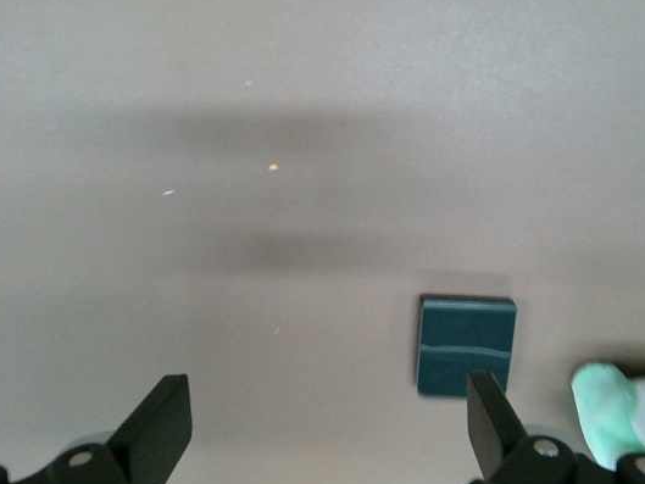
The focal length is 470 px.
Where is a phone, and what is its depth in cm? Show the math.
Position in the image: (466, 344)
Edges: (416, 344), (511, 350)
Span in pixels = √((511 − 416)² + (350 − 344)²) = 95 px
Real span ≈ 7.3 cm
Depth = focal length × real span ÷ span in pixels = 470 × 7.3 ÷ 95 = 36.1 cm
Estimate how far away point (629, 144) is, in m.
0.328
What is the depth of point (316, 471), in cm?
40.4
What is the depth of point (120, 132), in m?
0.343
